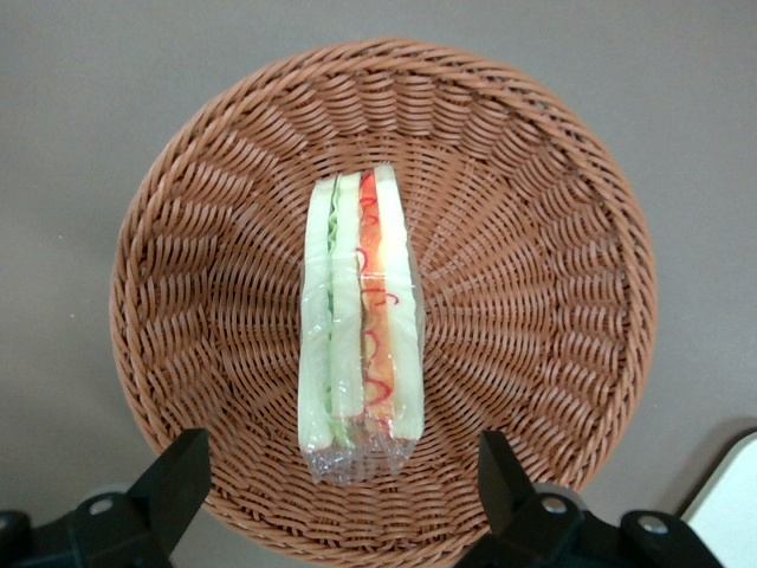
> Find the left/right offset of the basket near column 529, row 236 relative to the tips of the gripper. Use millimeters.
Right 104 mm
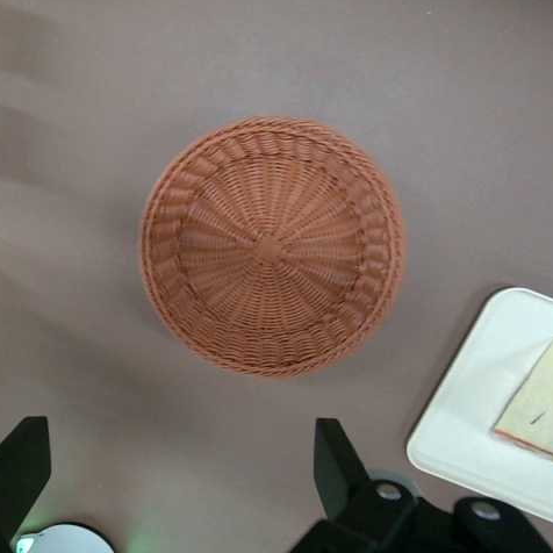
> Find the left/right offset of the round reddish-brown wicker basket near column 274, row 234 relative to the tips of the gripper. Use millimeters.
Right 80 mm
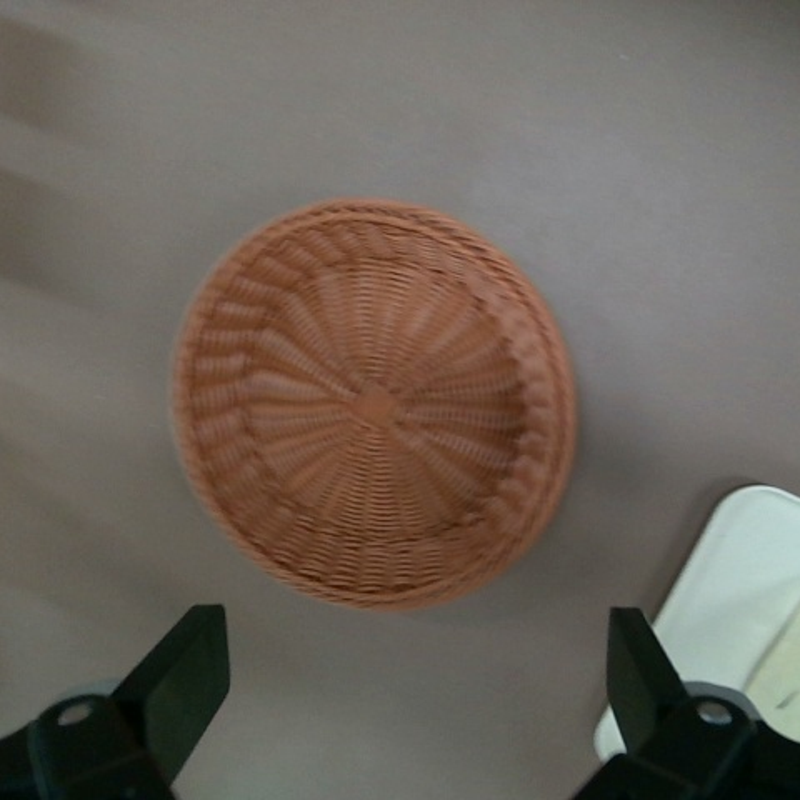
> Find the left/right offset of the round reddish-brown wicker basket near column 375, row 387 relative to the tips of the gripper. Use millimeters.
Left 58 mm
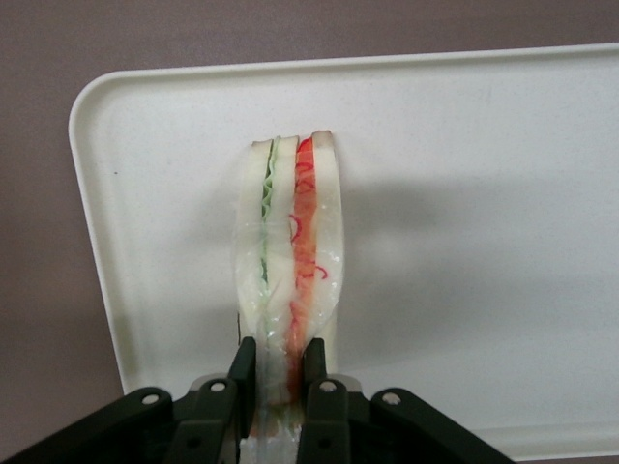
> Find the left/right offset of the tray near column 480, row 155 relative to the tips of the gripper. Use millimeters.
Right 111 mm
